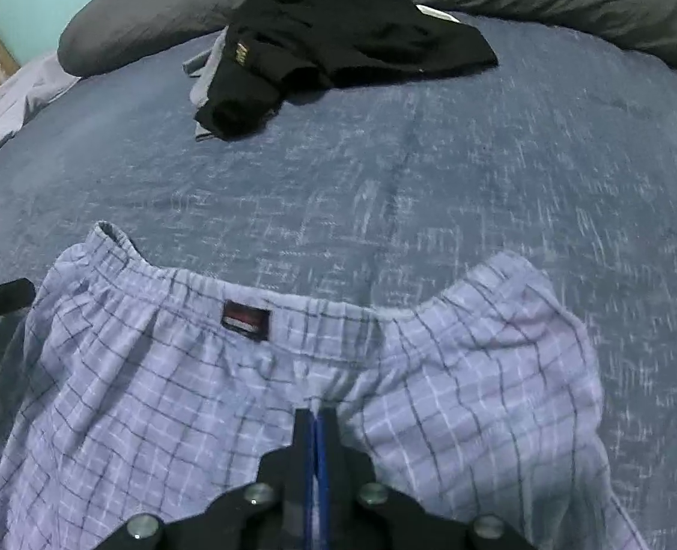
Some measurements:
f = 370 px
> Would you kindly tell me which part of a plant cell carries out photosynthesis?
Photosynthesis takes place in the chloroplasts.
> What is the range offset of the point at <444, 78> behind the plaid shorts @ <207, 395>? Roughly is fine.
19 cm
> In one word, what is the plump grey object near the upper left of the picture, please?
Pillow
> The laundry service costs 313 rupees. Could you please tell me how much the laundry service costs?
The laundry service costs 313 rupees.
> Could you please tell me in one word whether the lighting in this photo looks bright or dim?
Dim
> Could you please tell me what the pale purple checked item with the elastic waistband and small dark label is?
It is a pair of plaid shorts.
